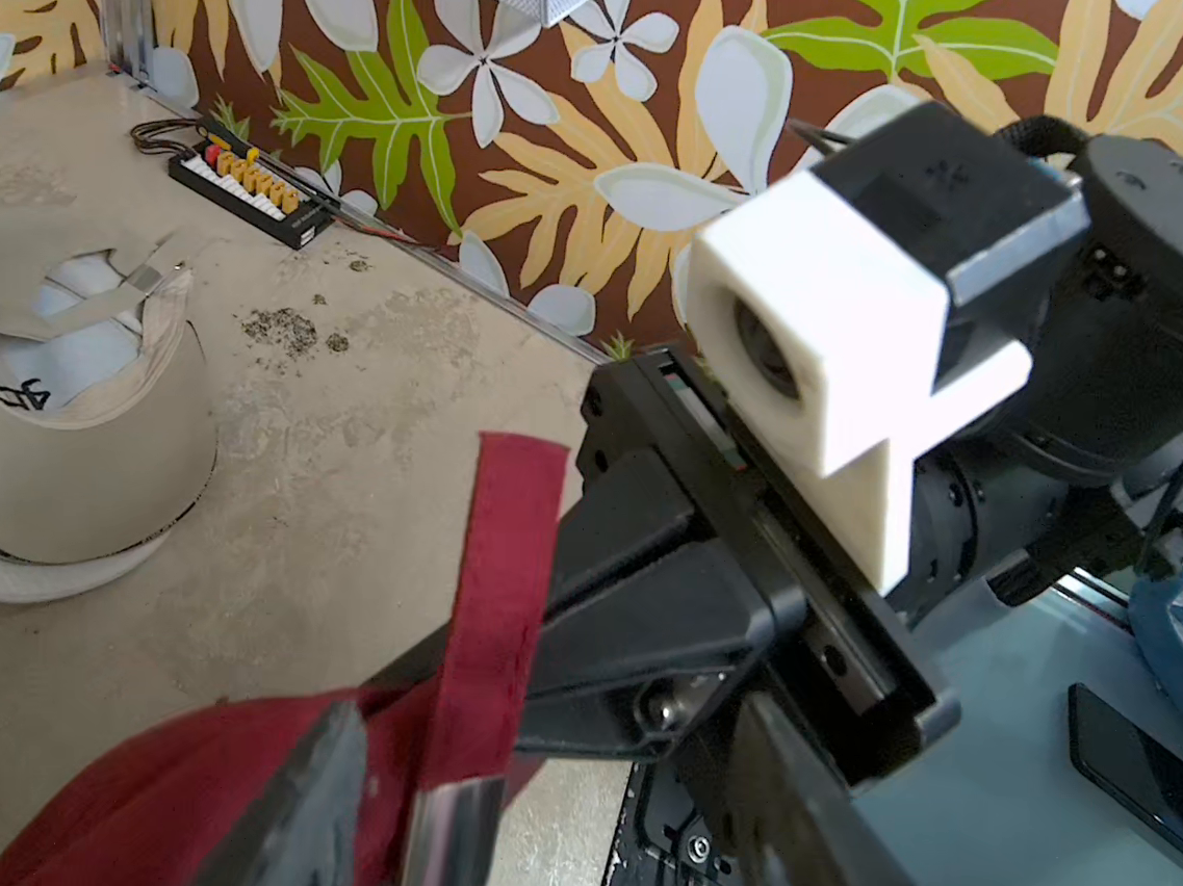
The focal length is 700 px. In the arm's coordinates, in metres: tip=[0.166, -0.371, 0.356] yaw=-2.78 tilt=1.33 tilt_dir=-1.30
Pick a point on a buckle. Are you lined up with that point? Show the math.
Buckle: pixel (448, 835)
Where the gripper would land, going straight down: (472, 841)
Error right in the picture ≈ -0.004 m
Error up in the picture ≈ 0.000 m
Picture right, in the arm's axes = (cos(yaw), sin(yaw)) = (cos(-2.78), sin(-2.78)) = (-0.935, -0.354)
Picture up, in the arm's axes = (-sin(yaw), cos(yaw)) = (0.354, -0.935)
Move = error right × picture right + error up × picture up = -0.004 × (-0.935, -0.354) + 0.000 × (0.354, -0.935) = (0.004, 0.001) m
Target = tip + move = (0.166, -0.371) + (0.004, 0.001) = (0.170, -0.370) m
Length of the move = √(0.004² + 0.001²) = 0.004 m
Lined up (within 0.02 m)? 0.004 < 0.02, so yes
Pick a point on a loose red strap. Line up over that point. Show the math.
Loose red strap: pixel (505, 578)
Where the gripper would land, going straight down: (472, 841)
Error right in the picture ≈ -0.006 m (measured parallel to the ground, though from here the point appears right of the landing spot)
Error up in the picture ≈ 0.028 m
Picture right, in the arm's axes = (cos(yaw), sin(yaw)) = (cos(-2.78), sin(-2.78)) = (-0.935, -0.354)
Picture up, in the arm's axes = (-sin(yaw), cos(yaw)) = (0.354, -0.935)
Move = error right × picture right + error up × picture up = -0.006 × (-0.935, -0.354) + 0.028 × (0.354, -0.935) = (0.016, -0.024) m
Target = tip + move = (0.166, -0.371) + (0.016, -0.024) = (0.182, -0.395) m
Length of the move = √(0.016² + (-0.024)²) = 0.029 m
Lined up before moving (within 0.02 m)? 0.029 ≥ 0.02, so no
